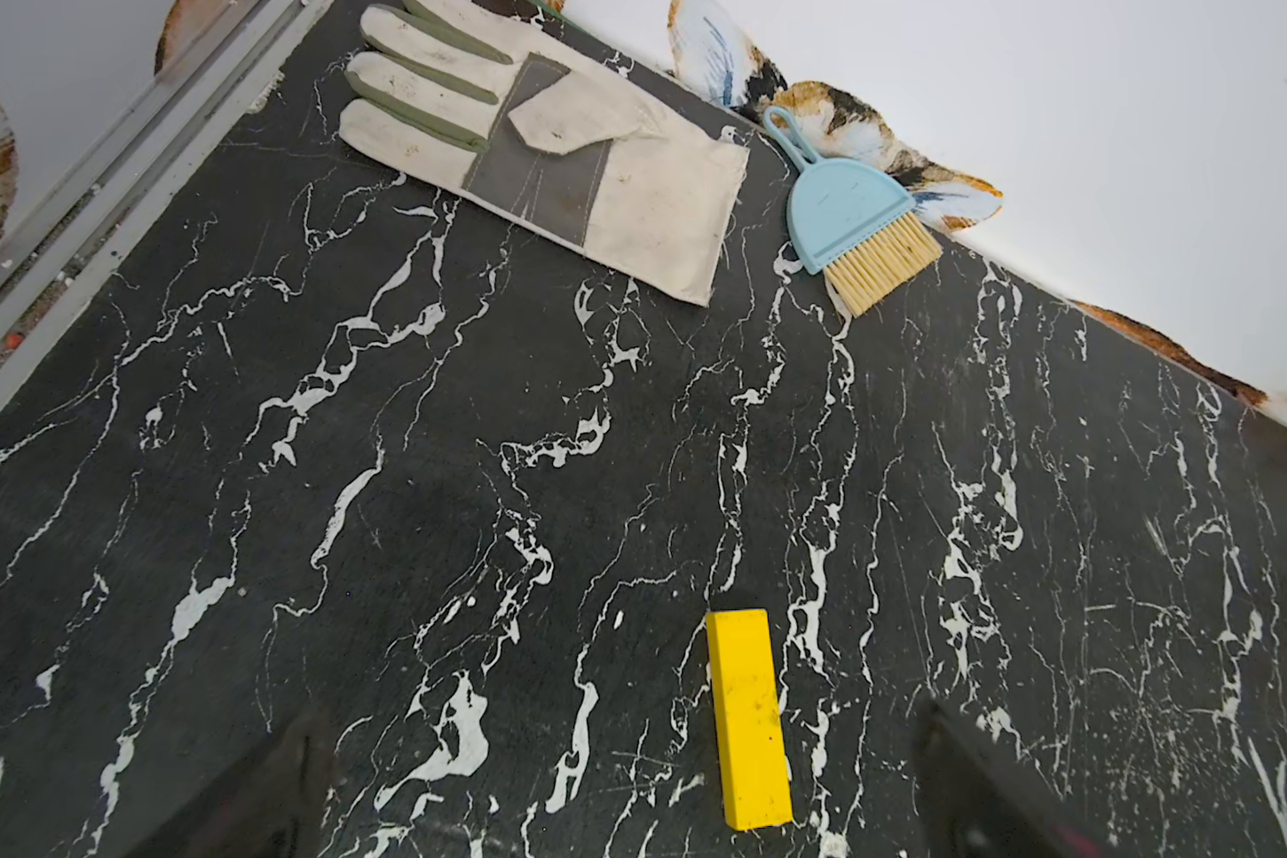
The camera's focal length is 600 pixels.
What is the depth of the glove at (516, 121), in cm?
36.4
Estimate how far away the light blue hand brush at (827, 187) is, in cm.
44.2
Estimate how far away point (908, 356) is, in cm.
41.6
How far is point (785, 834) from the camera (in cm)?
29.2
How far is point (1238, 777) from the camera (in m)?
0.38
